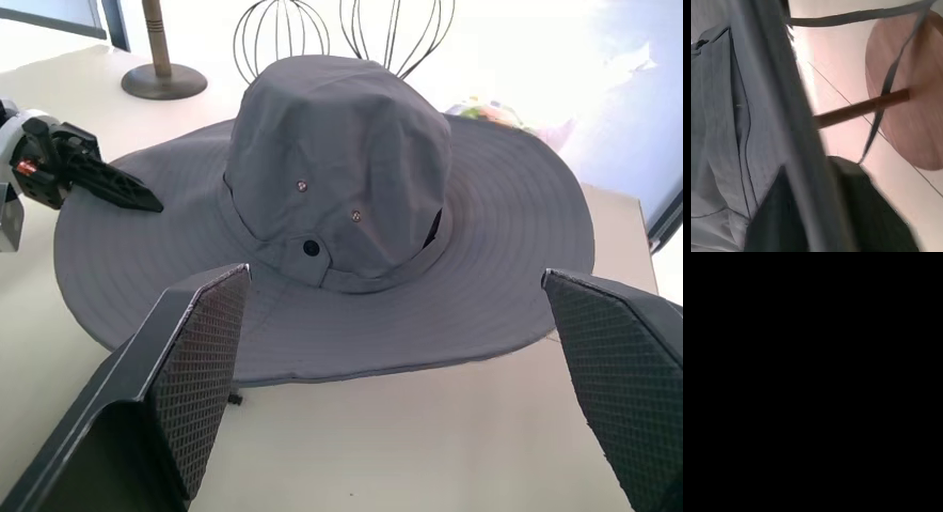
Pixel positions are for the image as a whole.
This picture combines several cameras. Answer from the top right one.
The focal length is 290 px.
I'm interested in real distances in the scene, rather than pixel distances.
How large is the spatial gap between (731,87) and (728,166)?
40 millimetres

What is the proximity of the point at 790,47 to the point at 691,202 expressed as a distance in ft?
0.394

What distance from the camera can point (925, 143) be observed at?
25.4 centimetres

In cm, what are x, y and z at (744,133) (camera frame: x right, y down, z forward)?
(-3.6, 0.4, 14.0)

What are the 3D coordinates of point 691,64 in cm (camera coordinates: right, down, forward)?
(-6.9, -3.4, 15.4)

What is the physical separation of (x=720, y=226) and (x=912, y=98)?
183 millimetres

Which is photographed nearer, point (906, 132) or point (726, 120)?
point (726, 120)

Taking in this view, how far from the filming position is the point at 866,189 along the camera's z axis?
7.2 cm

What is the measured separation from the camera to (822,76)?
479 millimetres

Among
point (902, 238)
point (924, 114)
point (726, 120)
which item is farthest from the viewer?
point (924, 114)

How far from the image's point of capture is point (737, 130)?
14.1 centimetres

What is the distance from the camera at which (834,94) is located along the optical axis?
1.488 feet

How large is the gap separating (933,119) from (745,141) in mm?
158

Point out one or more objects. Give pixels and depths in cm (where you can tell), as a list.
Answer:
- light wooden hat stand (942, 77): 21.3 cm
- chin cord (849, 17)

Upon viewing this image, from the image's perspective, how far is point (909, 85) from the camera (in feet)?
0.820

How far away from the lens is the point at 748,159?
0.140 m

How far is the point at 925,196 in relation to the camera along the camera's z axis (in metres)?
0.298

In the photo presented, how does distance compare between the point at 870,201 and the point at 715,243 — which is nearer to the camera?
the point at 870,201
